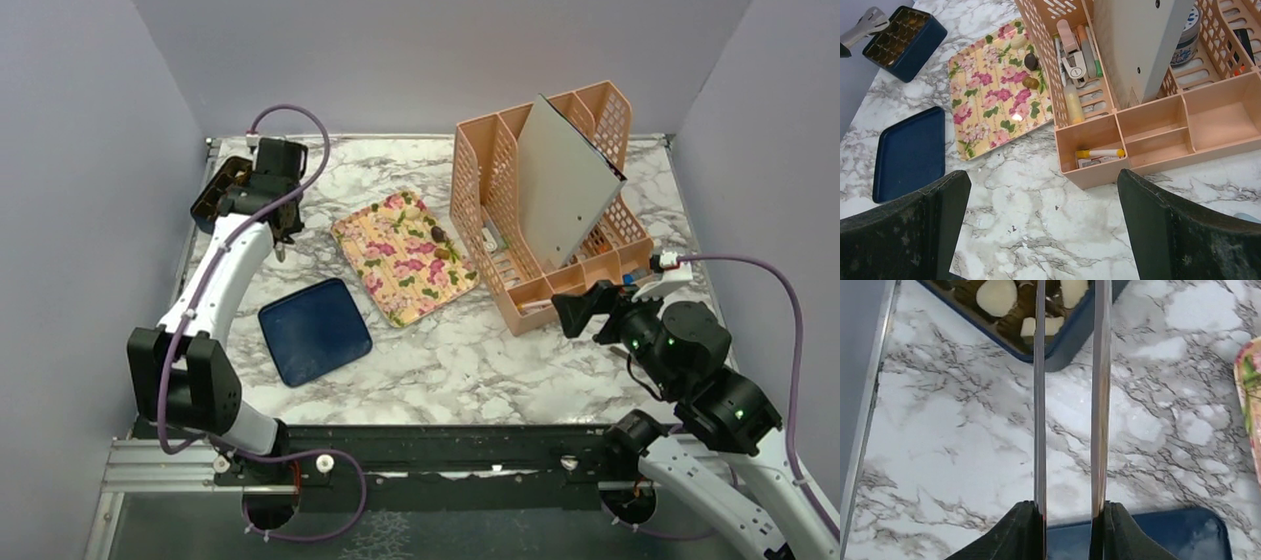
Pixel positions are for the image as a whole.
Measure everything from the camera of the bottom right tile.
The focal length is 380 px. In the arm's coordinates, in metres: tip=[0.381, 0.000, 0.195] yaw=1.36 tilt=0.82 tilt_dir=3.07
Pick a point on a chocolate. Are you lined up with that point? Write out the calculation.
Chocolate: at (996, 294)
Spot straight below the gripper: (1109, 472)
Gap right in the picture ≈ -0.088 m
Gap up in the picture ≈ 0.145 m
Picture right, in the arm's axes = (cos(yaw), sin(yaw)) = (cos(1.36), sin(1.36)) = (0.209, 0.978)
Picture up, in the arm's axes = (-sin(yaw), cos(yaw)) = (-0.978, 0.209)
Move = gap right × picture right + gap up × picture up = -0.088 × (0.209, 0.978) + 0.145 × (-0.978, 0.209) = (-0.160, -0.056) m
Target = tip + move = (0.381, 0.000) + (-0.160, -0.056) = (0.221, -0.056) m
Length of the move = √((-0.160)² + (-0.056)²) = 0.170 m
Lined up (within 0.02 m)? 0.170 ≥ 0.02, so no
